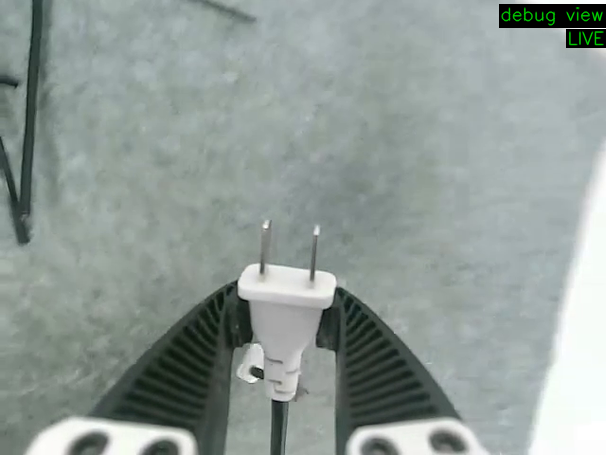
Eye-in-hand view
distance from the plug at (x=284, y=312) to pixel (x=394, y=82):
26 cm
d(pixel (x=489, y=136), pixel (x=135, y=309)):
32 cm
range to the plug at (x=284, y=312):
12 cm
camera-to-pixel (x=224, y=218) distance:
28 cm
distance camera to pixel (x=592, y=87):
43 cm
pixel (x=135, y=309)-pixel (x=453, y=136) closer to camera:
pixel (x=135, y=309)
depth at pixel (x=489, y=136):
38 cm
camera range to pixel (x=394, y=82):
33 cm
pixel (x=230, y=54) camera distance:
28 cm
